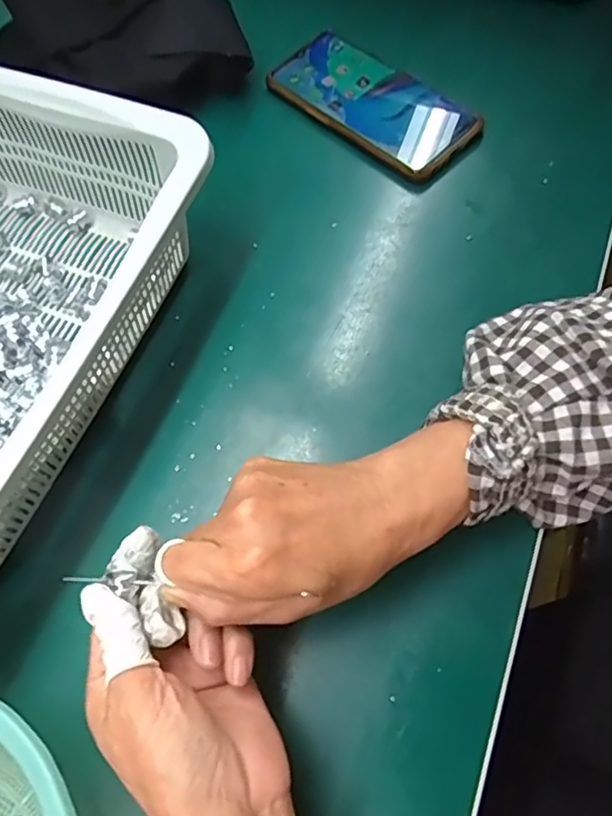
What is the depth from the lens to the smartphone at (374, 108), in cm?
45.8
